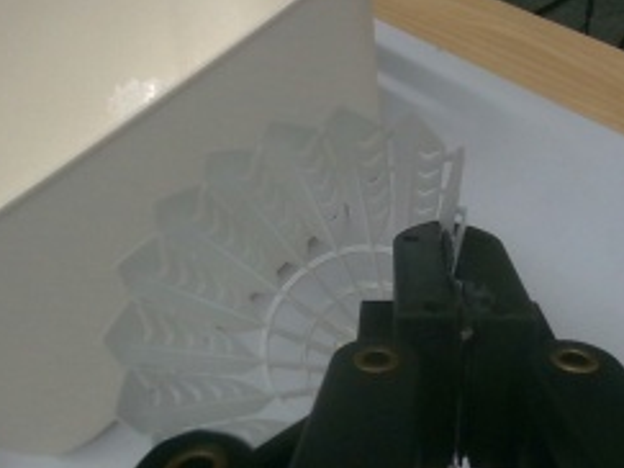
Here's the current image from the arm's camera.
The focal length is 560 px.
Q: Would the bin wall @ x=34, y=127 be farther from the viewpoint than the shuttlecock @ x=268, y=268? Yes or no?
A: yes
